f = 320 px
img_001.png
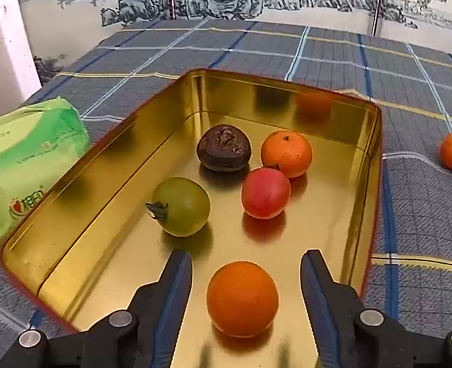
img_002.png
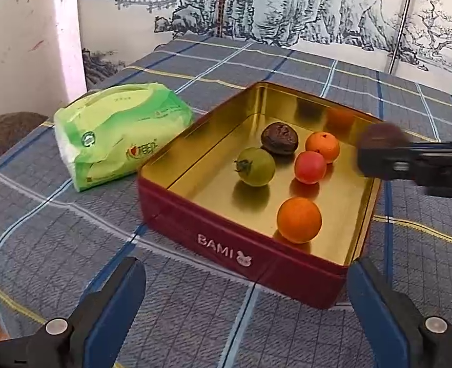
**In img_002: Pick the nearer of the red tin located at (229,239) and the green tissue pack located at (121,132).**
the red tin

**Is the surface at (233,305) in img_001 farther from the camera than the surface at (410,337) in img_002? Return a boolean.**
true

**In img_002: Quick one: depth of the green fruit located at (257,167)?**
28.4 cm

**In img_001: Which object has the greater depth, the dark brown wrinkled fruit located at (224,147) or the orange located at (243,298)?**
the dark brown wrinkled fruit

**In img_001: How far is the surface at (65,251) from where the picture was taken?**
19.1 cm

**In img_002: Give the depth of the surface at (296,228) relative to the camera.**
23.7 cm

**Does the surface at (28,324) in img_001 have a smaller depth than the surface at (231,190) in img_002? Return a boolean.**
true

